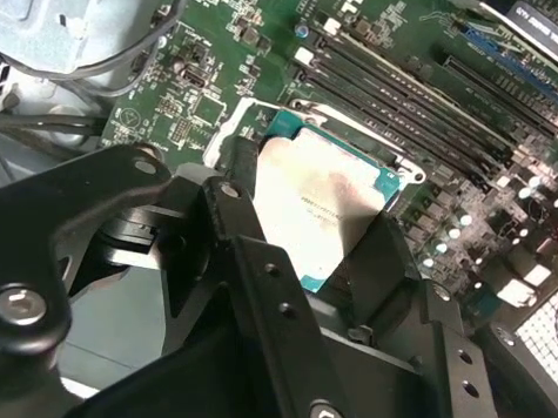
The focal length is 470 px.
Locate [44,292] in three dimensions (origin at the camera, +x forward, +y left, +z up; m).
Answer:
(0.064, 0.033, -0.012)

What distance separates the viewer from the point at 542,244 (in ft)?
1.05

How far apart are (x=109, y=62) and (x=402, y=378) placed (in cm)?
19.4

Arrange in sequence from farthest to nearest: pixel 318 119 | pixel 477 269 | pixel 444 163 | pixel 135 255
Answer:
pixel 477 269
pixel 444 163
pixel 318 119
pixel 135 255

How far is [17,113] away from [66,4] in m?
0.15

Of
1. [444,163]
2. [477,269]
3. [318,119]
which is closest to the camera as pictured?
[318,119]

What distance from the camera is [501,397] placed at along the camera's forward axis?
10.4cm

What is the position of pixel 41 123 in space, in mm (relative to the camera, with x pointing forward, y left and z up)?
(298, 152, 55)

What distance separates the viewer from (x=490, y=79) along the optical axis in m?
0.28

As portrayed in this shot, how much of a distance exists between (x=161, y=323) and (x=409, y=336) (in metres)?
0.18

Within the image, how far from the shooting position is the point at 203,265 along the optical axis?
0.10 m

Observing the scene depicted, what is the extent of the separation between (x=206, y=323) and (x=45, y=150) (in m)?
0.27

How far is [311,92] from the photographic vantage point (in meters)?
0.28

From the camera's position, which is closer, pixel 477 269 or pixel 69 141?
pixel 69 141

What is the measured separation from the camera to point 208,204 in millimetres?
105

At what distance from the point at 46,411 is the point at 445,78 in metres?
0.28

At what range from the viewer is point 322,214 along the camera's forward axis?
148 mm

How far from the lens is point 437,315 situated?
108 millimetres

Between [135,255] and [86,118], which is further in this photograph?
[86,118]

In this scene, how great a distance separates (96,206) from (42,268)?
2.1 centimetres

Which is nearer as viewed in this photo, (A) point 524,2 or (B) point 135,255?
(B) point 135,255

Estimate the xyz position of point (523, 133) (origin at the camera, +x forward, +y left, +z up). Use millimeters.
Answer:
(297, -157, 49)

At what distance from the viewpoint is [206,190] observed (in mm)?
111
